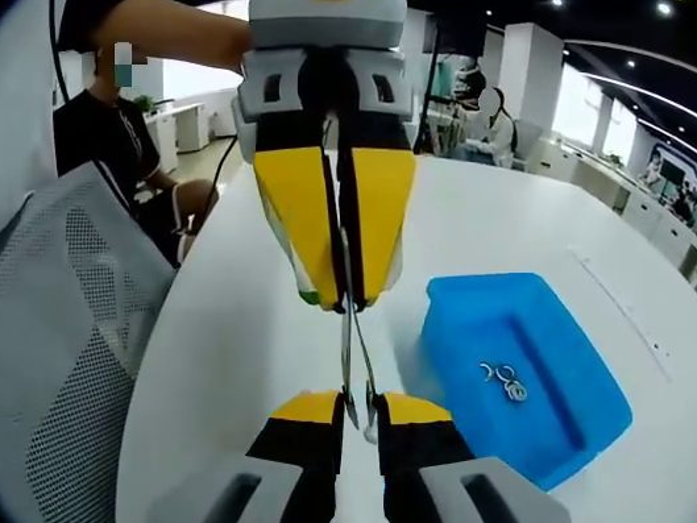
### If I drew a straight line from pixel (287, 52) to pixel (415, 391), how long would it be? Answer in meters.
approximately 0.23 m

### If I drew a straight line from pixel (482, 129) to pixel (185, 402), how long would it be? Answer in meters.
approximately 2.43 m

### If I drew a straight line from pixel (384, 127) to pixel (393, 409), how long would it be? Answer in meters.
approximately 0.10 m

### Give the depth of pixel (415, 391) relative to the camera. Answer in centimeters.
approximately 18 cm

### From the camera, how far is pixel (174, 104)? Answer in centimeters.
approximately 332 cm

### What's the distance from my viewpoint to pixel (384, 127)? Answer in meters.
approximately 0.09 m

